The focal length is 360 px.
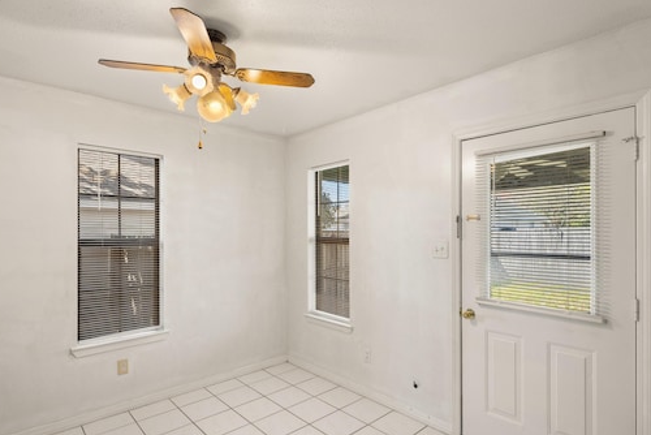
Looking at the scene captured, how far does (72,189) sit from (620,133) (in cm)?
360

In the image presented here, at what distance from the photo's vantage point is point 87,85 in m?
2.70

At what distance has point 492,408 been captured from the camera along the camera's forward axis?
2289 millimetres

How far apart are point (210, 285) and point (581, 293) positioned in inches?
118

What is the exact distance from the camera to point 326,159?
363 centimetres

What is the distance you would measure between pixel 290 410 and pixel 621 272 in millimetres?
2495

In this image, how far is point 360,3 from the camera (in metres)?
1.74

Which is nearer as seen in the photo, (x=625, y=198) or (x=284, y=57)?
(x=625, y=198)

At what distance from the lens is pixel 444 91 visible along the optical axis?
2.65 metres

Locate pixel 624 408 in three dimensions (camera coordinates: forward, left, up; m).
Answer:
(1.78, -1.56, -1.00)

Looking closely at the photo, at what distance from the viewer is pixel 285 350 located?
4.02 m

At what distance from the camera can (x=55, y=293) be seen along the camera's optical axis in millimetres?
2687

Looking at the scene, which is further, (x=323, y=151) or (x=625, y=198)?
(x=323, y=151)

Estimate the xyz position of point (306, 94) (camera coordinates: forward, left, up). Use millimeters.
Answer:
(2851, 146, 953)

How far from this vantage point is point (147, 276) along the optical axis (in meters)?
3.20

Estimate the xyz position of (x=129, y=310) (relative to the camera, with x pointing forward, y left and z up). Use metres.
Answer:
(3.08, 1.68, -0.81)

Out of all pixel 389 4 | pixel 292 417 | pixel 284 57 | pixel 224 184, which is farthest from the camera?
pixel 224 184

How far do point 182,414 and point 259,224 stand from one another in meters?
1.89

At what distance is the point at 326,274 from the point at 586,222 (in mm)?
2366

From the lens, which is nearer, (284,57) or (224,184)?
(284,57)

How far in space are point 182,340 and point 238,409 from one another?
0.84 meters

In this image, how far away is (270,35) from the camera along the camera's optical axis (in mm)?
2011

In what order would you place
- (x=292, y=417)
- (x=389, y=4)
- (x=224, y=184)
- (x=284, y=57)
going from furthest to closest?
1. (x=224, y=184)
2. (x=292, y=417)
3. (x=284, y=57)
4. (x=389, y=4)
